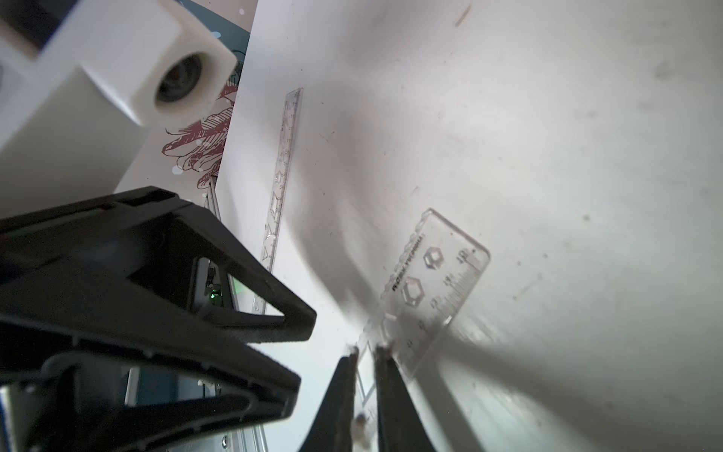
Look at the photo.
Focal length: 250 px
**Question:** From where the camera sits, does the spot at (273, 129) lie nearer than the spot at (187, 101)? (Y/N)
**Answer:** N

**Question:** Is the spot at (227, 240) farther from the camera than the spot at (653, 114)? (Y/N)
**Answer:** Y

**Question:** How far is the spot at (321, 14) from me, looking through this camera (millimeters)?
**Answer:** 204 mm

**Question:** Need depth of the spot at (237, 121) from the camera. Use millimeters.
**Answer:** 403 mm

